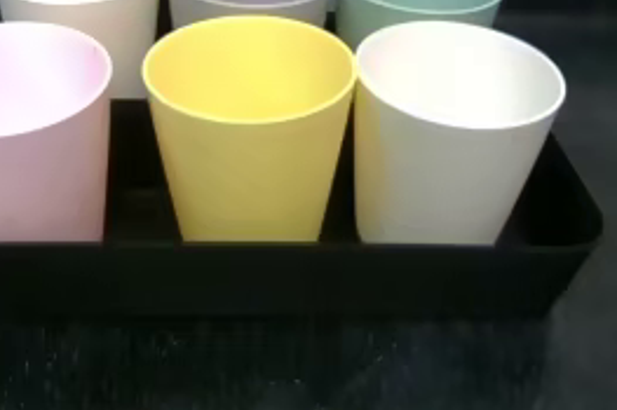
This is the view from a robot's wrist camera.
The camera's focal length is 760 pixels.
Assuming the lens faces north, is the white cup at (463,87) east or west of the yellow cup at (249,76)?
East.
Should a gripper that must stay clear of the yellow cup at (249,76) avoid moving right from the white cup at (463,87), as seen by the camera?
No.
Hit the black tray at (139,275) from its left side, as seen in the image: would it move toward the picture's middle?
Yes.
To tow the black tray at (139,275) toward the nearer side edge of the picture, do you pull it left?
Yes.
